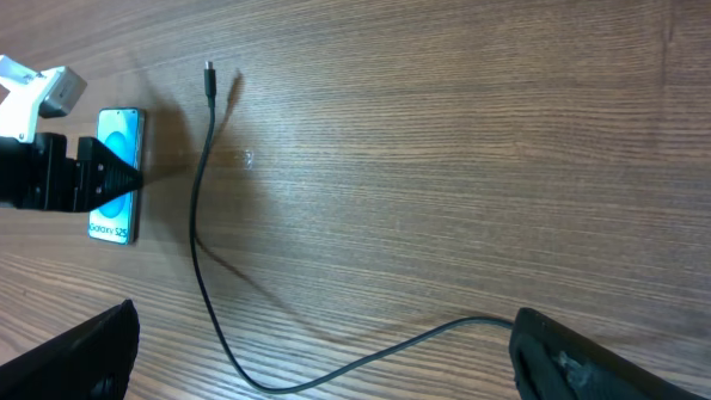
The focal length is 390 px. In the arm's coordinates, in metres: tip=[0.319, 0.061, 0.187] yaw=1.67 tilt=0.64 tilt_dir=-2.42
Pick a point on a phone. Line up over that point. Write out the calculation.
Phone: at (120, 120)
Spot straight below the gripper: (436, 253)
Gap right in the picture ~ -0.328 m
Gap up in the picture ~ 0.125 m
Picture right, in the arm's axes = (cos(yaw), sin(yaw)) = (cos(1.67), sin(1.67)) = (-0.099, 0.995)
Picture up, in the arm's axes = (-sin(yaw), cos(yaw)) = (-0.995, -0.099)
Move = gap right * picture right + gap up * picture up = -0.328 * (-0.099, 0.995) + 0.125 * (-0.995, -0.099) = (-0.092, -0.339) m
Target = tip + move = (0.319, 0.061) + (-0.092, -0.339) = (0.227, -0.278) m
Distance to move = sqrt((-0.092)**2 + (-0.339)**2) = 0.351 m
Lined up to begin with (within 0.02 m)? 0.351 >= 0.02, so no
